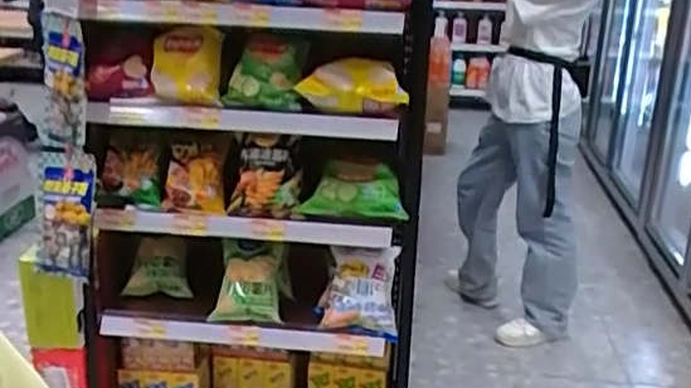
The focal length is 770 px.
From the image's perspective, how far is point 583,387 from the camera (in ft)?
7.595

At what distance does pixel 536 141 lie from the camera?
239.9 centimetres

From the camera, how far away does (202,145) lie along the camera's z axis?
164.7 cm

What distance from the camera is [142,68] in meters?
1.607

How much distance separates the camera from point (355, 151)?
1.575 meters

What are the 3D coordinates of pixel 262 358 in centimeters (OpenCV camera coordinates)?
(-20.5, 40.4, 189.6)

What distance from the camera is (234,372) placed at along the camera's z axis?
189.9cm

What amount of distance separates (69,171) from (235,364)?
617 millimetres

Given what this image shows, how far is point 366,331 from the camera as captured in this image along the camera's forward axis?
1633mm

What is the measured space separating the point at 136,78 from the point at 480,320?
1630 millimetres

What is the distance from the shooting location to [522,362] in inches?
97.71

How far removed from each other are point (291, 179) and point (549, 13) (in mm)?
1589

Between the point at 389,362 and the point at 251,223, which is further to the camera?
the point at 389,362

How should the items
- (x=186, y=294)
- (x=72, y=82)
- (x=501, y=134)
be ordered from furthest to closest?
(x=501, y=134)
(x=186, y=294)
(x=72, y=82)

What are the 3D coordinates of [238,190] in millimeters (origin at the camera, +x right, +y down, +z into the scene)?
(-228, -7, 1650)

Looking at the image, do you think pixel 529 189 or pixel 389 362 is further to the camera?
pixel 529 189

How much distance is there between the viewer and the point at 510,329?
8.329ft

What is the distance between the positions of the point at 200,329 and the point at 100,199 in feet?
1.167

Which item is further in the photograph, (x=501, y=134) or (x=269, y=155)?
(x=501, y=134)

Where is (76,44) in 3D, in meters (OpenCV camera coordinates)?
(-0.543, -0.300, 1.566)

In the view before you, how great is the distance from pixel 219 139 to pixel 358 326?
1.619 ft

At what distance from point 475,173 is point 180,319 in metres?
1.326

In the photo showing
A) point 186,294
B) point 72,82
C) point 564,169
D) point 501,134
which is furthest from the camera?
point 501,134
